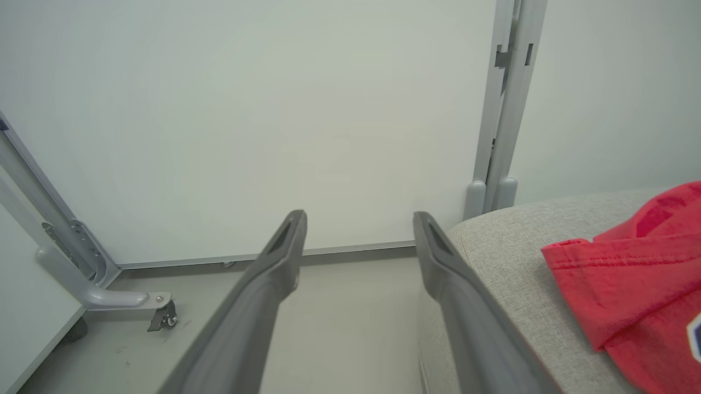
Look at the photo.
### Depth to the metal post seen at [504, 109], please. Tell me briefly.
Roughly 504 millimeters.

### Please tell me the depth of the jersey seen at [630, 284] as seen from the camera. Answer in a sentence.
It's about 154 millimeters away.

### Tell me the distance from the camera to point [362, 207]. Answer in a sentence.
It's 614 millimeters away.

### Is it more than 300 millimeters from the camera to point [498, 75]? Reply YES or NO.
YES

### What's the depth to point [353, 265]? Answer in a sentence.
The camera is 722 millimeters from point [353, 265].

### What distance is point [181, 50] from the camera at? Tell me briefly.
Looks like 444 millimeters.

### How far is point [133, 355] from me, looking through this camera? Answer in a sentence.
It's roughly 571 millimeters from the lens.

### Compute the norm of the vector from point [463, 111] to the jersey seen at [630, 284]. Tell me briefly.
roughly 410 millimeters

